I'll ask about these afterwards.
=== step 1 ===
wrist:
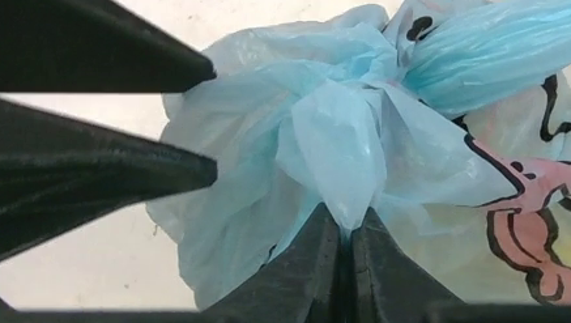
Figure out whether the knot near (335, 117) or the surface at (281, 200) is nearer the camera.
the knot near (335, 117)

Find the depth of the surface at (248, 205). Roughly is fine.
approx. 0.19 meters

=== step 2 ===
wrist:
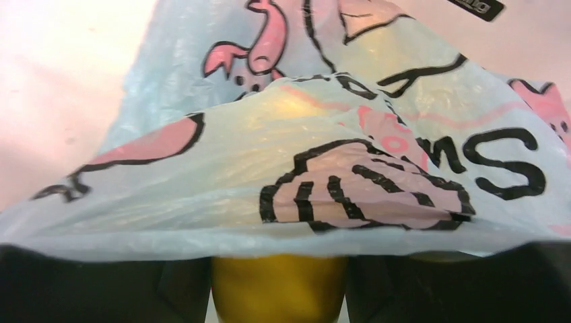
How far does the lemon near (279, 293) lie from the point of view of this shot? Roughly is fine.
approx. 0.08 meters

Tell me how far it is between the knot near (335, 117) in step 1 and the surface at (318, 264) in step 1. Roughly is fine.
approx. 0.06 meters

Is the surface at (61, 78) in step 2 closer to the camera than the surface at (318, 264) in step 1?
no

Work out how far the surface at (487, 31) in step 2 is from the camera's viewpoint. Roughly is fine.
approx. 0.18 meters

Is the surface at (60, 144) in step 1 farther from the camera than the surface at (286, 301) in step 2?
yes

